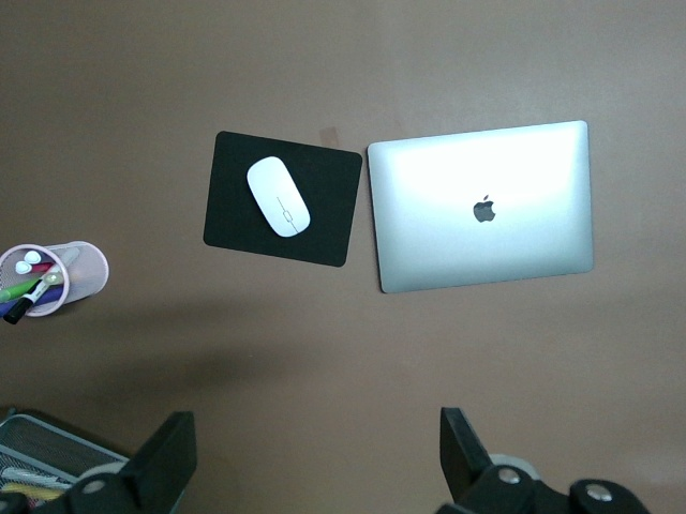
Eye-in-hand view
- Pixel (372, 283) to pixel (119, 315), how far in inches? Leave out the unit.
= 14.8
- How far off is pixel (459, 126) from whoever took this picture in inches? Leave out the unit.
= 22.4
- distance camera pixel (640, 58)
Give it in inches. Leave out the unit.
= 21.8
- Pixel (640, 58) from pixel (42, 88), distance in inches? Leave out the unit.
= 32.2
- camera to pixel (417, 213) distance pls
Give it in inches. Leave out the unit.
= 22.8
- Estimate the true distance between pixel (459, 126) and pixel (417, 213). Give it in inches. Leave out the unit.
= 5.2
